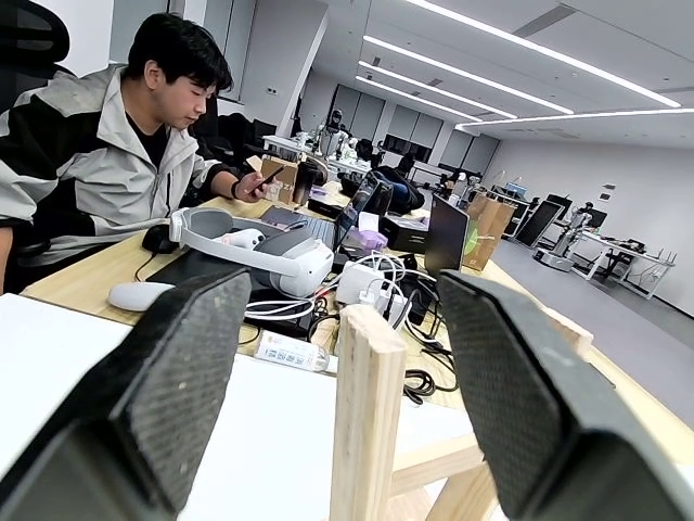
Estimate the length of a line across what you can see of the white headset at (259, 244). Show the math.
Physical size ≈ 28.7 cm
Edges: (180, 209), (326, 275)
Apparent size = sqrt((326 - 180)^2 + (275 - 209)^2) = 160 px
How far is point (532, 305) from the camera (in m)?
0.069
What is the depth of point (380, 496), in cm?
13.1
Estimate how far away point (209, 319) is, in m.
0.074
